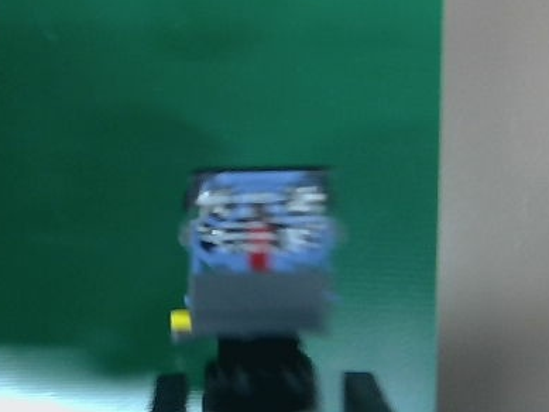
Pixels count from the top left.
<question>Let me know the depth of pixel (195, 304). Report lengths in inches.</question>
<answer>The camera is separated from pixel (195, 304) by 6.4 inches.</answer>
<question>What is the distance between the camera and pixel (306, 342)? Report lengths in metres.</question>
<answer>The distance from the camera to pixel (306, 342) is 0.209 metres.</answer>
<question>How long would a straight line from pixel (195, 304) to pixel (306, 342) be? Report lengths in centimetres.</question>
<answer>distance from pixel (195, 304) to pixel (306, 342) is roughly 5.7 centimetres</answer>
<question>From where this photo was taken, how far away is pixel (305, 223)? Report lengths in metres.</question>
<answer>The distance between the lens and pixel (305, 223) is 0.165 metres.</answer>
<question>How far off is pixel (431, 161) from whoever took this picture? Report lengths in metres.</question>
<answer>Seen from the camera, pixel (431, 161) lies at a depth of 0.220 metres.</answer>
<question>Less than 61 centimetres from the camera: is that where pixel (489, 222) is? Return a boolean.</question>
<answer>true</answer>
